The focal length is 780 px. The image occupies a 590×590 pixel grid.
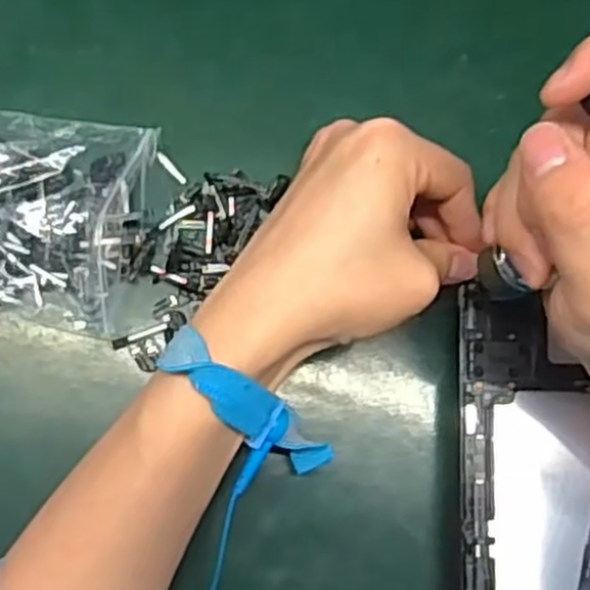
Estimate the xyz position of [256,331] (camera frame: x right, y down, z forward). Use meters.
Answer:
(-0.014, 0.015, 0.285)

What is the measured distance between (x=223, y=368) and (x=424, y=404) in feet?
0.39

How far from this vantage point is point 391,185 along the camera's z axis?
0.973 ft

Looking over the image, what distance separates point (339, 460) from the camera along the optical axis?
0.36m

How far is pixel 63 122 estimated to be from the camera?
1.207ft

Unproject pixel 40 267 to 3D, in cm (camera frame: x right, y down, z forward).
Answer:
(-11.2, -1.0, 34.9)

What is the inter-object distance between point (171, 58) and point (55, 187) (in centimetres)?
8.7

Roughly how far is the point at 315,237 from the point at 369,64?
0.14 meters

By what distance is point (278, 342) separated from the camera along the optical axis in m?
0.29

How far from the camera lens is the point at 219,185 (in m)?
0.37

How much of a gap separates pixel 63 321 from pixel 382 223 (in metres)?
0.15

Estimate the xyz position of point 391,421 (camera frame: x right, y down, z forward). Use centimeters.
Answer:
(4.5, 6.1, 36.1)

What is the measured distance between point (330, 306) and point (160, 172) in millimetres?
127

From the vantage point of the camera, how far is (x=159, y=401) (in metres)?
0.29

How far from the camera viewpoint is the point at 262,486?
35.0cm

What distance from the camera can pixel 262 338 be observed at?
28.5 centimetres

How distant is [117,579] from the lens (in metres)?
0.28
